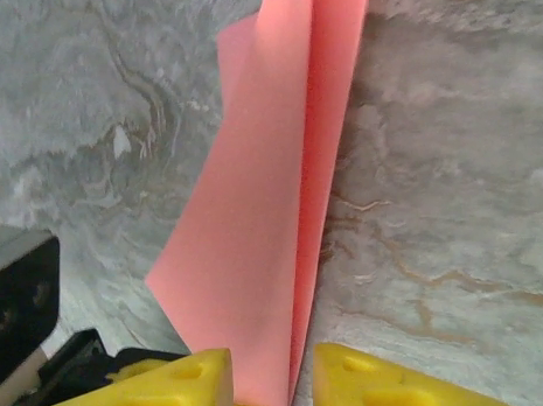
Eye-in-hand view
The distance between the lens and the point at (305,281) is 0.158 meters.
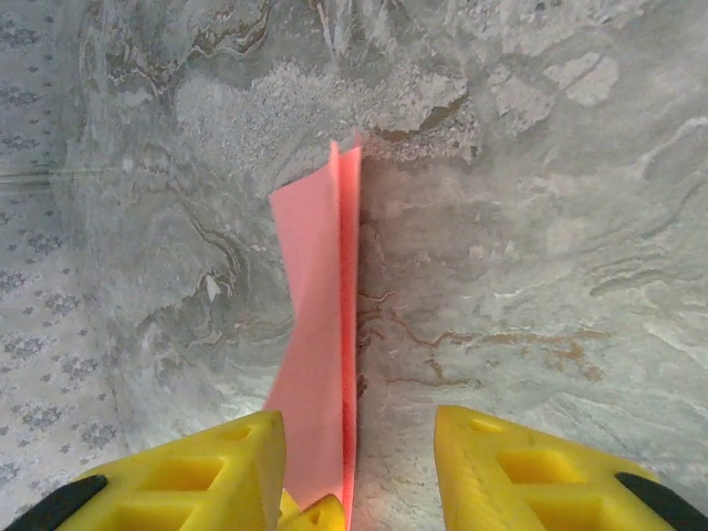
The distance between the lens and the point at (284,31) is 0.185 meters.
